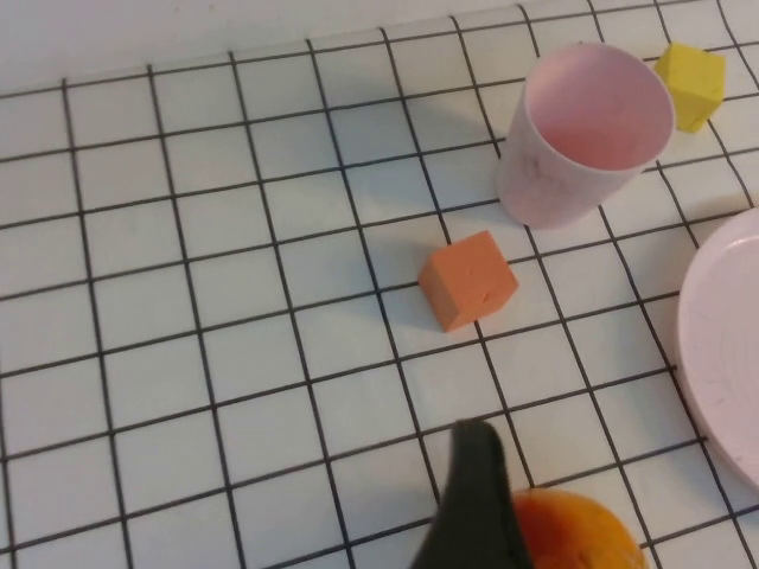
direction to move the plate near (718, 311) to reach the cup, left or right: left
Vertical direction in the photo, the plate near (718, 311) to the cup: up.
